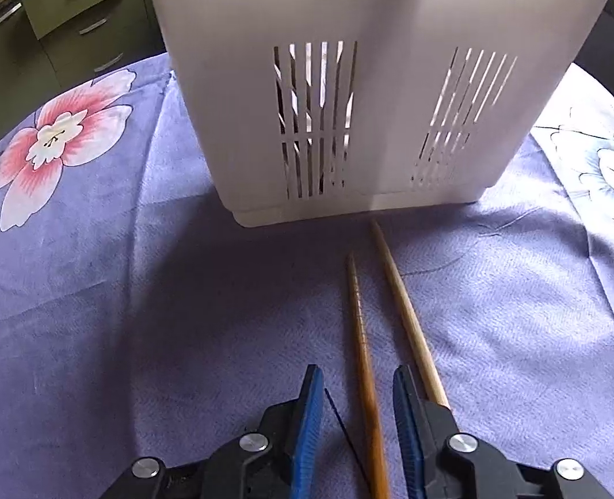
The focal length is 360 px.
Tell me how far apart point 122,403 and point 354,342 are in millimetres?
110

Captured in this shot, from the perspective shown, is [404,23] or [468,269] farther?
[468,269]

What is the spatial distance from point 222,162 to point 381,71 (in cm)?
6.5

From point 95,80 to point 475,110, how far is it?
0.329m

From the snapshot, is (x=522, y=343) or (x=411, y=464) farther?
(x=522, y=343)

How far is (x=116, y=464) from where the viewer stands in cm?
12.0

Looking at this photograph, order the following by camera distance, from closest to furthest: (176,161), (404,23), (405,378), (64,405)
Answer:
(404,23), (405,378), (64,405), (176,161)

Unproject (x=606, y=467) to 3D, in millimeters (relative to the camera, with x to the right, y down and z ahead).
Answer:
(145, 105, 102)

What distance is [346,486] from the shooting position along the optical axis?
115mm

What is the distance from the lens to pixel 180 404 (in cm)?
13.3

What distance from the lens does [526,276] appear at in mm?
154

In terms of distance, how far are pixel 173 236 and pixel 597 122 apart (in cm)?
34.4

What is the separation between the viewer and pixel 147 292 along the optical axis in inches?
6.26

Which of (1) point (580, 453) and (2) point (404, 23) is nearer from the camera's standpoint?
(2) point (404, 23)

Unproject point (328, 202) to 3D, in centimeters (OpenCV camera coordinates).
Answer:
(1.0, -2.1, 16.0)

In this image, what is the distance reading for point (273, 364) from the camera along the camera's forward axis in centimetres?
14.1

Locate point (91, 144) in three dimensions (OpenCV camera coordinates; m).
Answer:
(-0.160, -0.080, 0.219)

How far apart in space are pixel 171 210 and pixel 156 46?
1696 millimetres

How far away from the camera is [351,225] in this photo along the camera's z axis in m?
0.171

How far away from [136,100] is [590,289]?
1.101 feet

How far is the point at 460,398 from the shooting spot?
0.423 ft

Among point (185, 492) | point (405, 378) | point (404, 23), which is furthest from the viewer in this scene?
point (405, 378)

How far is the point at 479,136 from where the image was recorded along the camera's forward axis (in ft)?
0.416
